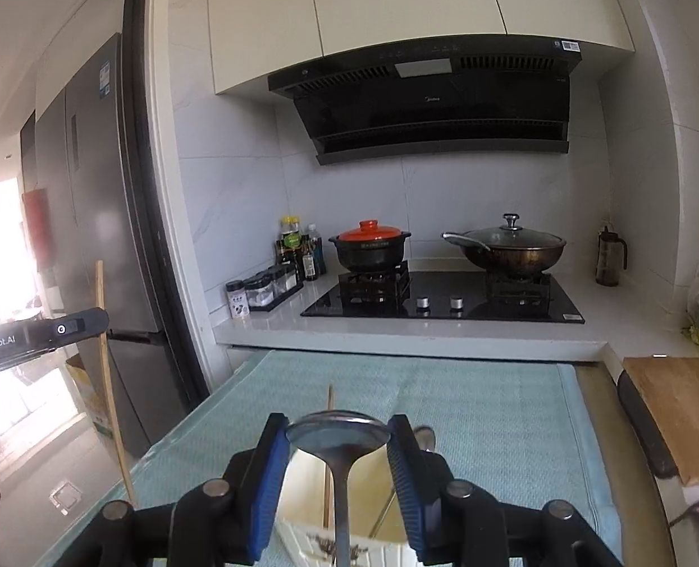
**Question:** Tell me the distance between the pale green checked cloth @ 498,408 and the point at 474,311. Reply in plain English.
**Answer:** The distance from the pale green checked cloth @ 498,408 to the point at 474,311 is 330 mm.

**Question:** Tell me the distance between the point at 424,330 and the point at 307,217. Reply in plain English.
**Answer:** The distance from the point at 424,330 to the point at 307,217 is 787 mm.

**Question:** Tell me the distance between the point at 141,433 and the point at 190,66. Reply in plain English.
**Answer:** The distance from the point at 141,433 to the point at 190,66 is 1508 mm.

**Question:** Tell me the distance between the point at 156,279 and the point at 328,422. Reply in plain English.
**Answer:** The distance from the point at 156,279 to the point at 328,422 is 938 mm.

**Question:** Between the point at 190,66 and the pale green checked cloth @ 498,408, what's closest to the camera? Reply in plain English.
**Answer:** Of the pale green checked cloth @ 498,408 and the point at 190,66, the one nearer the lens is the pale green checked cloth @ 498,408.

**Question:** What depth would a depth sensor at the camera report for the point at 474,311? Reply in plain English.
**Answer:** The z-distance from the camera to the point at 474,311 is 839 mm.

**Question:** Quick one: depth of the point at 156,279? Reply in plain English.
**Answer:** The point at 156,279 has a depth from the camera of 880 mm.

